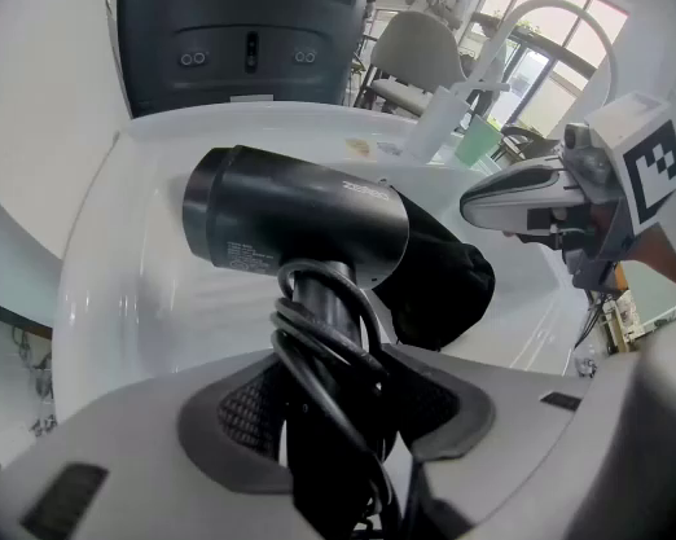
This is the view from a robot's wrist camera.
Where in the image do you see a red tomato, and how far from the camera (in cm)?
The camera can't see the red tomato from here.
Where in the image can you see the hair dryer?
<297, 223>
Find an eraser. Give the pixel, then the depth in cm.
I can't see the eraser here.
